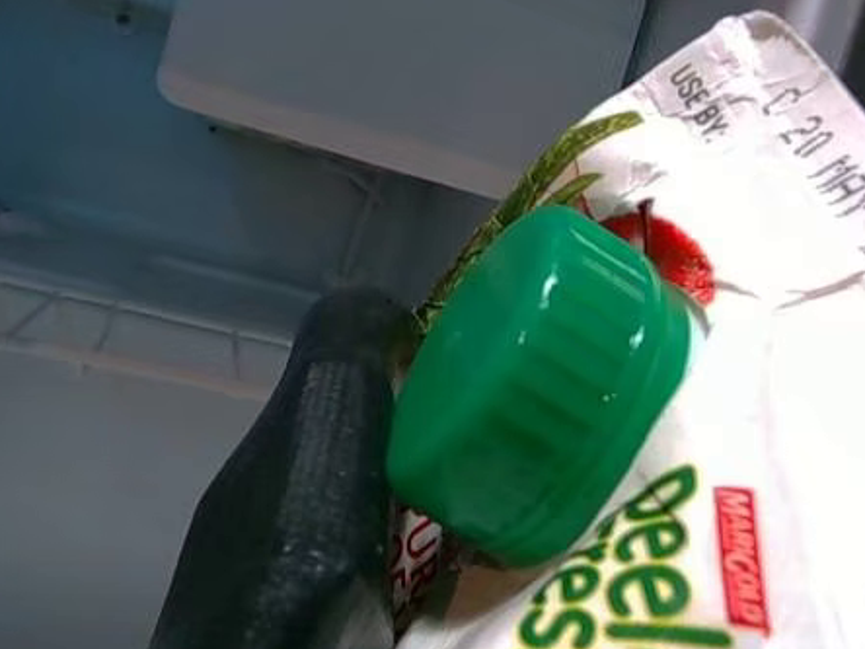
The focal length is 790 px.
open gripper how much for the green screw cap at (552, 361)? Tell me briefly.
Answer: Somewhere near 2.1 centimetres.
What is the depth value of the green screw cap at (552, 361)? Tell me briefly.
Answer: Close to 5.9 centimetres.
